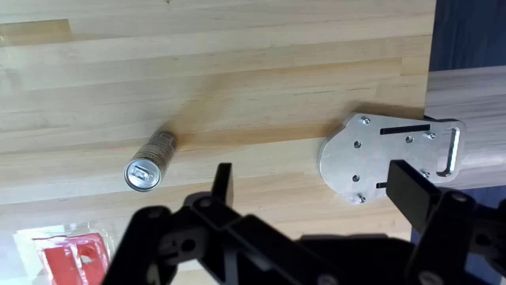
**Question:** Can you estimate how wide the slim silver-rimmed metal can @ (146, 166) actually is? Report lengths in centimeters. Format: JSON
**Answer:** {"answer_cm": 4.9}

**Question:** How far into the scene is the slim silver-rimmed metal can @ (146, 166), counting from the camera? Report lengths in centimeters. Format: JSON
**Answer:** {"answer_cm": 40.4}

